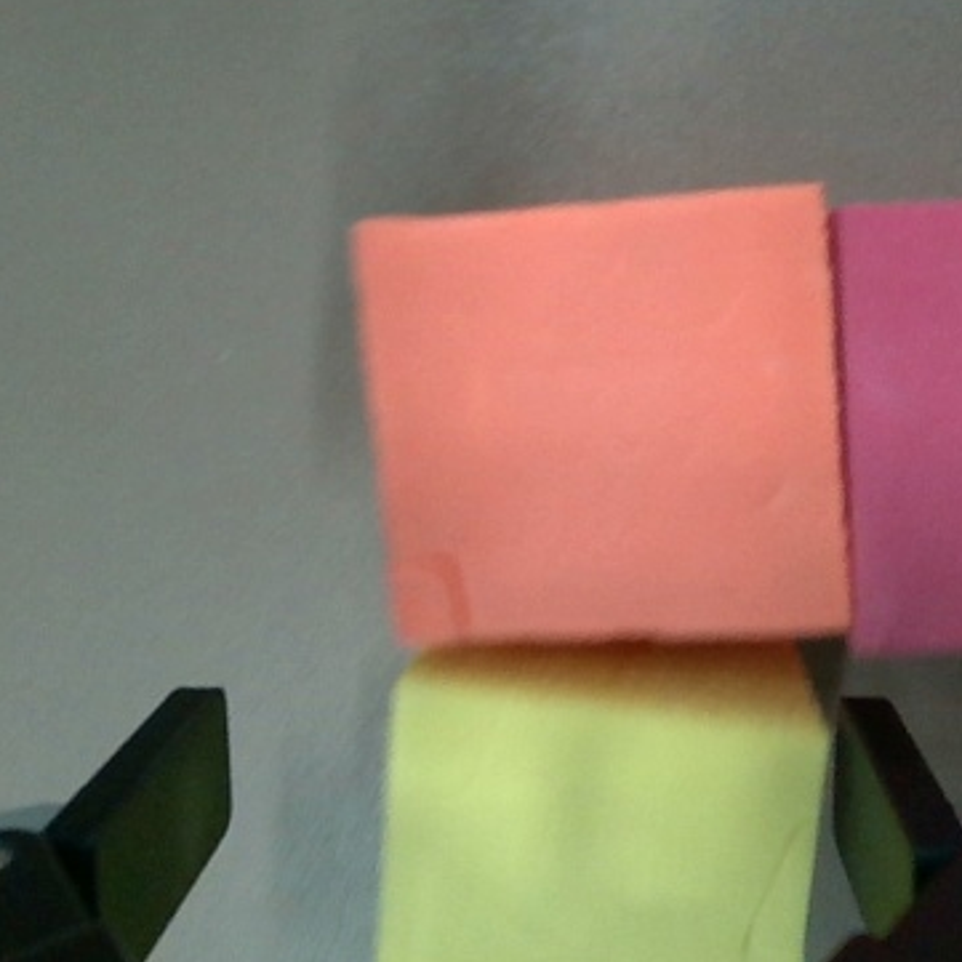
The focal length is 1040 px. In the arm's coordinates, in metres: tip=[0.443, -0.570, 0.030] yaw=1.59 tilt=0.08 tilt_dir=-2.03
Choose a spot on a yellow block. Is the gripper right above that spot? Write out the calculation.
Yellow block: at (600, 827)
Going straight down, the gripper lands at: (535, 751)
Offset right in the picture: about 0.012 m
Offset up in the picture: about 0.001 m
Picture right, in the arm's axes = (cos(yaw), sin(yaw)) = (cos(1.59), sin(1.59)) = (-0.019, 1.000)
Picture up, in the arm's axes = (-sin(yaw), cos(yaw)) = (-1.000, -0.019)
Move = offset right * picture right + offset up * picture up = 0.012 * (-0.019, 1.000) + 0.001 * (-1.000, -0.019) = (-0.001, 0.012) m
Target = tip + move = (0.443, -0.570) + (-0.001, 0.012) = (0.442, -0.558) m
Length of the move = sqrt((-0.001)^2 + 0.012^2) = 0.012 m
Lined up (within 0.02 m)? 0.012 < 0.02, so yes
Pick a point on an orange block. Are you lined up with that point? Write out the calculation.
Orange block: at (606, 401)
Going straight down, the gripper lands at: (535, 751)
Offset right in the picture: about 0.013 m
Offset up in the picture: about 0.058 m
Picture right, in the arm's axes = (cos(yaw), sin(yaw)) = (cos(1.59), sin(1.59)) = (-0.019, 1.000)
Picture up, in the arm's axes = (-sin(yaw), cos(yaw)) = (-1.000, -0.019)
Move = offset right * picture right + offset up * picture up = 0.013 * (-0.019, 1.000) + 0.058 * (-1.000, -0.019) = (-0.058, 0.012) m
Target = tip + move = (0.443, -0.570) + (-0.058, 0.012) = (0.385, -0.558) m
Length of the move = sqrt((-0.058)^2 + 0.012^2) = 0.059 m
Lined up (within 0.02 m)? 0.059 >= 0.02, so no
